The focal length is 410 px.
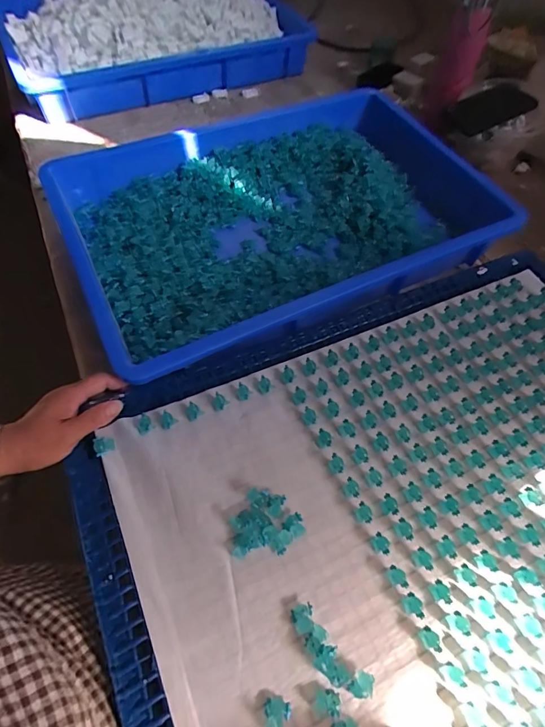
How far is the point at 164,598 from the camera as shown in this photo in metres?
0.321

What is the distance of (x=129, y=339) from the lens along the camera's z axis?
46.7 cm

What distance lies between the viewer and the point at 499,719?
304mm

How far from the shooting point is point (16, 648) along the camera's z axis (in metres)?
0.235

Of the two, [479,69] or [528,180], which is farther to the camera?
[479,69]

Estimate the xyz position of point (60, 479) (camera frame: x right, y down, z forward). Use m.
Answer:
(-0.598, 0.326, 1.148)

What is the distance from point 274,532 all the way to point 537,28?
112.3 cm

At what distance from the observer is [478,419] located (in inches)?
16.15

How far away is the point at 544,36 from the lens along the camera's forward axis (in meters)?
0.849

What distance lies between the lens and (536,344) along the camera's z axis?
0.456 metres

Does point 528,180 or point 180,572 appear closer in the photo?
point 180,572

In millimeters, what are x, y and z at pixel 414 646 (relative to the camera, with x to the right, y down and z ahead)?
(112, 223, 322)

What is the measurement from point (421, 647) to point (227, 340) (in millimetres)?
314

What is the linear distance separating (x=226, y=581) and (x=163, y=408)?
6.48 inches

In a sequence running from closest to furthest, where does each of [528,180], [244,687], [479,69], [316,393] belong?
[244,687] → [316,393] → [528,180] → [479,69]

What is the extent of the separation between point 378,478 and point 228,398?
0.532 feet

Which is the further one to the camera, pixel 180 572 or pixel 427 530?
pixel 427 530

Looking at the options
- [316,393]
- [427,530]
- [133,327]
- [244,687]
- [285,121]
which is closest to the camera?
[244,687]

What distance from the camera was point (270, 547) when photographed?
1.125 ft

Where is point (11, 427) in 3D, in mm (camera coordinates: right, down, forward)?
(-237, 58, 370)

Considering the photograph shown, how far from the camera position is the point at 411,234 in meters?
0.584

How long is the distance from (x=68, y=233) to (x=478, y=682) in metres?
0.648

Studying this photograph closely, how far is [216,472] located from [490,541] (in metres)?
0.253
